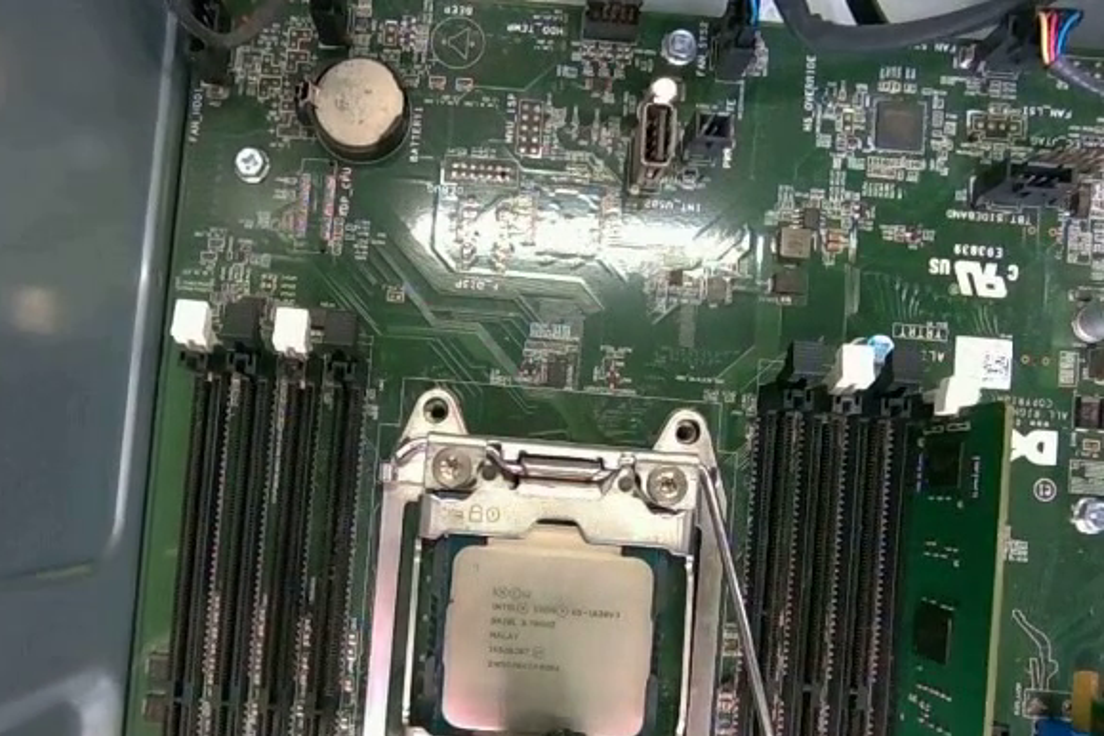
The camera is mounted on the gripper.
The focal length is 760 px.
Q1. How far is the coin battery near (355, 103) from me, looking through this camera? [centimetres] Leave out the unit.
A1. 17

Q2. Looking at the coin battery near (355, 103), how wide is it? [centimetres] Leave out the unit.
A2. 2

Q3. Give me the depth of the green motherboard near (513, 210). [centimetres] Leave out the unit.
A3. 17

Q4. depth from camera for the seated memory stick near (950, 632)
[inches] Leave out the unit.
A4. 6

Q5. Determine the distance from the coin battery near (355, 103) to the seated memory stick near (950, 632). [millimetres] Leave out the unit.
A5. 166

